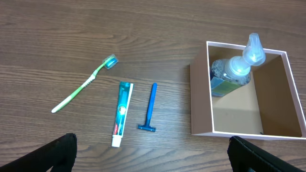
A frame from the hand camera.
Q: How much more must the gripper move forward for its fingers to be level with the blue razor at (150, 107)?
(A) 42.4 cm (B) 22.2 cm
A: B
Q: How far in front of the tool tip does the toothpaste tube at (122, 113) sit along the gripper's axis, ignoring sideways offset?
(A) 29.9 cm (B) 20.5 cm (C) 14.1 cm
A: B
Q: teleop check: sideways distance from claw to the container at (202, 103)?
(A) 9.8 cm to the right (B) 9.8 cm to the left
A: A
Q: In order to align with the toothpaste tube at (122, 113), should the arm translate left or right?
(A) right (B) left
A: B
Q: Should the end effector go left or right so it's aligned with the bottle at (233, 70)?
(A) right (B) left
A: A
